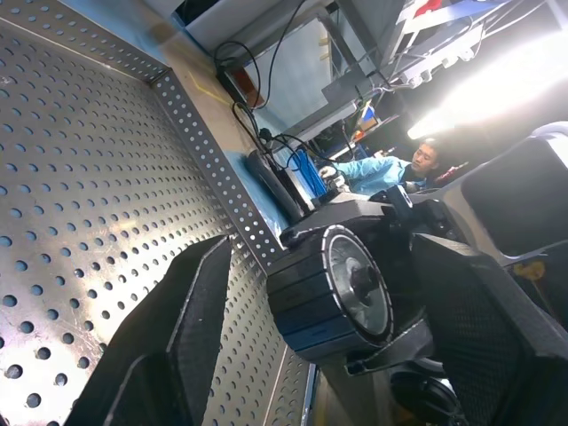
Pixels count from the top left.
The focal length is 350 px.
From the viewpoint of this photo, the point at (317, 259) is 4.0 inches away.
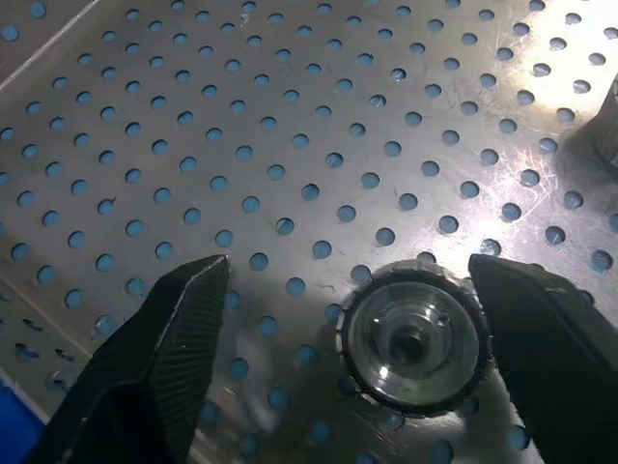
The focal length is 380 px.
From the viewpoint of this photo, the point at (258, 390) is 4.2 inches away.
